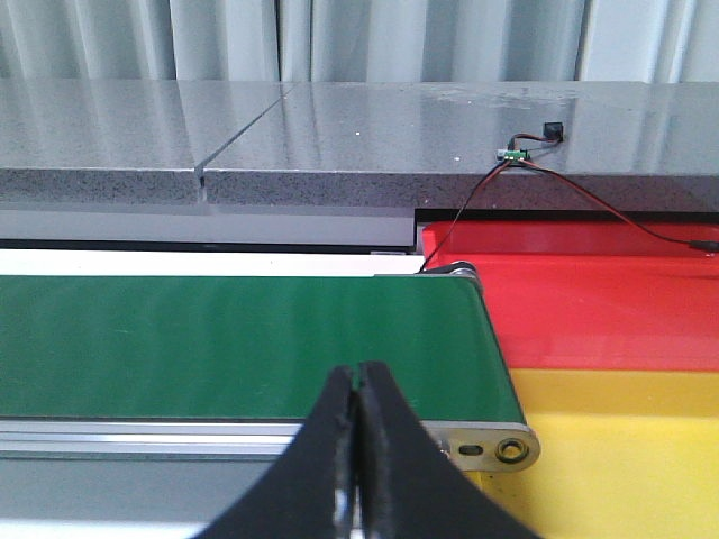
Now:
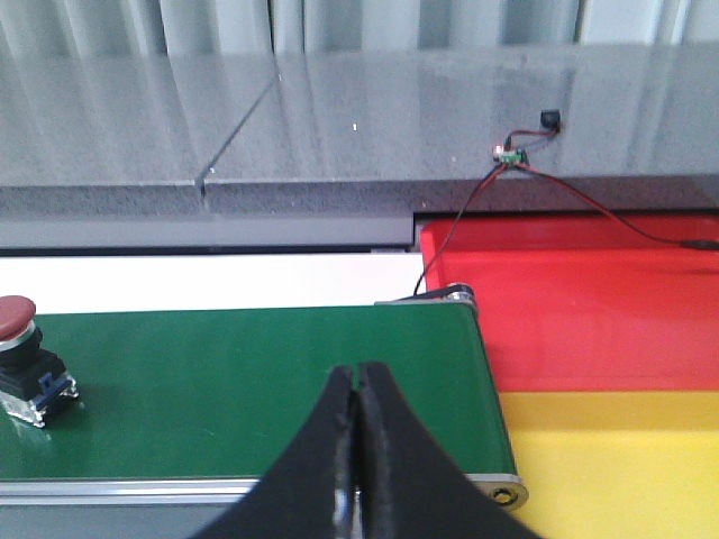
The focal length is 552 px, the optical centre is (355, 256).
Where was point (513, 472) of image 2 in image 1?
[523, 423]
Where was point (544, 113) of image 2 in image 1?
[547, 124]
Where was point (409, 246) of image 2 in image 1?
[410, 249]
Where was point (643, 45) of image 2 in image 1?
[642, 83]
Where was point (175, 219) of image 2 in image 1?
[171, 210]
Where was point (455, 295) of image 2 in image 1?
[458, 271]
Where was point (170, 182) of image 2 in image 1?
[169, 169]
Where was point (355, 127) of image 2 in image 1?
[358, 134]
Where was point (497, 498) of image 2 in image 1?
[505, 452]
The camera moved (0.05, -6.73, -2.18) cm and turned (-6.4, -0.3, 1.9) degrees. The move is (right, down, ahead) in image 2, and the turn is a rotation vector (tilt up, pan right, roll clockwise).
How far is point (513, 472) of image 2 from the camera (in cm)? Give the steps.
In image 1: (523, 423)
Lens distortion: small
With the camera's turn undone = (523, 423) rotated by (6.4, 0.3, -1.9) degrees = (526, 352)
Parallax in y = 352 − 472 = -120 px
Pixels from centre = 352 − 256 = 96 px
Depth = (focal length × move down − pixels from centre × move ahead) ÷ parallax = (552 × (-6.73) − 96 × (-2.18)) ÷ (-120) = (-3714.96 − (-209.28)) ÷ (-120) = -3505.68 ÷ (-120) = 29.2 cm
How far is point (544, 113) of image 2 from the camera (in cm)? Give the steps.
In image 1: (547, 124)
Lens distortion: small
With the camera's turn undone = (547, 124) rotated by (6.4, 0.3, -1.9) degrees = (551, 50)
Parallax in y = 50 − 113 = -63 px
Pixels from centre = 50 − 256 = -206 px
Depth = (focal length × move down − pixels from centre × move ahead) ÷ parallax = (552 × (-6.73) − (-206) × (-2.18)) ÷ (-63) = (-3714.96 − 449.08) ÷ (-63) = -4164.04 ÷ (-63) = 66.1 cm
